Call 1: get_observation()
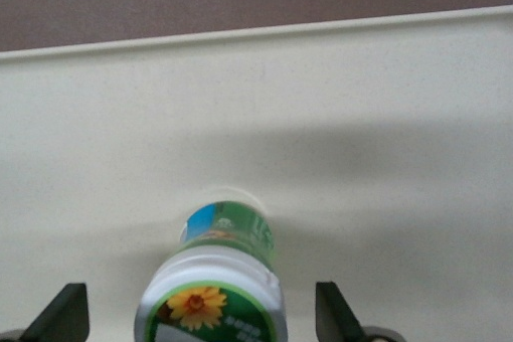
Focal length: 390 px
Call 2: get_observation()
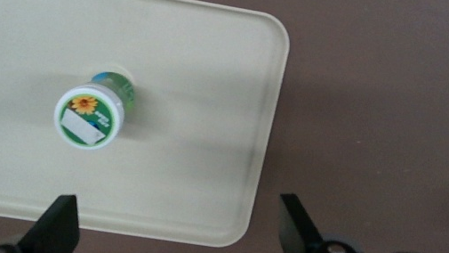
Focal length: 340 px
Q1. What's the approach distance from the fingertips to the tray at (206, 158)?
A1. Something like 22.2 centimetres.

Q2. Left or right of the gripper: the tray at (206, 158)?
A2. Right, judging by the image.

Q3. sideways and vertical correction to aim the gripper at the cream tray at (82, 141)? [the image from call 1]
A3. Approximately 7.0 centimetres left and 5.2 centimetres up.

